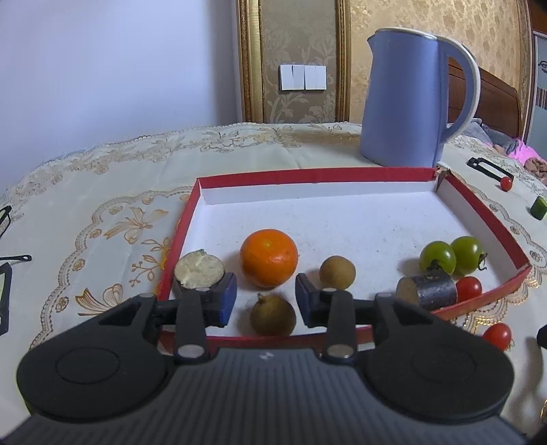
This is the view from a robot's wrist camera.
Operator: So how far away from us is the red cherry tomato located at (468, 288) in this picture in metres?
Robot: approx. 0.140 meters
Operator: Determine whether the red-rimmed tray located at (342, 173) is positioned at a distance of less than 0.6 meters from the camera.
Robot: yes
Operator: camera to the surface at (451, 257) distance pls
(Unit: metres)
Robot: approx. 0.165 meters
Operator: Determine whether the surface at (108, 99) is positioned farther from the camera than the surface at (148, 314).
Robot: yes
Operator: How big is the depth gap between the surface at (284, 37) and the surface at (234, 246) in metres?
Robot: approx. 0.450 meters
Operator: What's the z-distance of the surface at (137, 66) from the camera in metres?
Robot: approx. 0.663 meters
